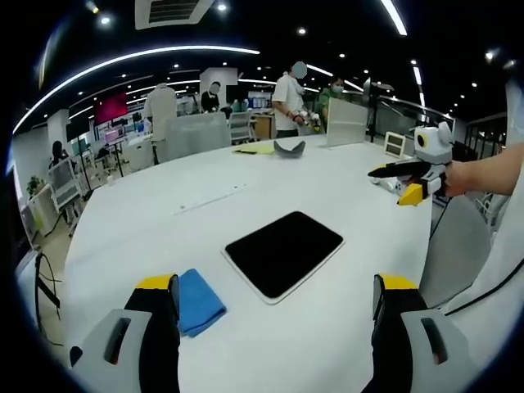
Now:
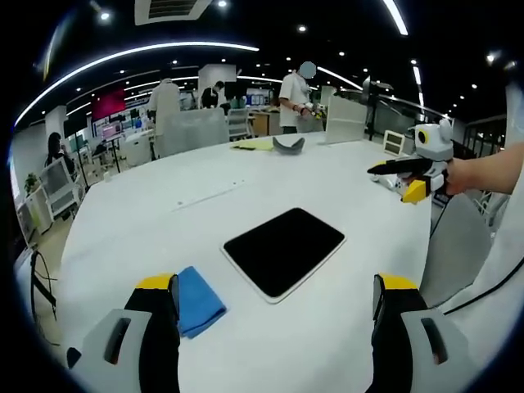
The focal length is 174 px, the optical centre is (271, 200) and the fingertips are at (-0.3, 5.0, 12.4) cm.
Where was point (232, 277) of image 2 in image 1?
[233, 278]
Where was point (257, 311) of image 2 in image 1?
[257, 312]
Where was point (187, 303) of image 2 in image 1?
[188, 303]
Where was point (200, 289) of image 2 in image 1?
[201, 290]
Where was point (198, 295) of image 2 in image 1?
[199, 295]
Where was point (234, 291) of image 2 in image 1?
[234, 292]
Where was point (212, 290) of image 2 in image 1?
[213, 291]
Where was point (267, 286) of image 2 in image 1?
[266, 288]
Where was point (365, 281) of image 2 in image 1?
[365, 282]
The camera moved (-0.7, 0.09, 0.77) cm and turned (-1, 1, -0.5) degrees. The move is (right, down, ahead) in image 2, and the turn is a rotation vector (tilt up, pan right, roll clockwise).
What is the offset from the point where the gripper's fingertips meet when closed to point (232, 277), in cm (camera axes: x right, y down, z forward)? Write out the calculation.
Same point in image 1: (233, 278)
Lens distortion: small
Corrected for the turn = (233, 278) rotated by (1, -1, 0.5) degrees = (229, 274)
Parallax in x = 229 - 232 = -3 px, too small to triangulate
Depth by eye ~ 27.8 cm
Right of the camera ~ -6.7 cm
Down from the camera ~ 13.5 cm
Offset = (right, down, depth) - fingertips = (-6.7, 13.5, 27.8) - (-0.3, 5.0, 12.4) = (-6.4, 8.5, 15.4) cm
Between the fingers? no
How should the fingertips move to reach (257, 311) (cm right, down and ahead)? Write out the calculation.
Same point in image 1: (257, 312)
Lens distortion: too large to triangulate
Depth by eye ~ 22.4 cm
Right of the camera ~ -2.1 cm
Down from the camera ~ 16.9 cm
Offset = (right, down, depth) - fingertips = (-2.1, 16.9, 22.4) - (-0.3, 5.0, 12.4) = (-1.8, 11.9, 10.0) cm
Between the fingers? no
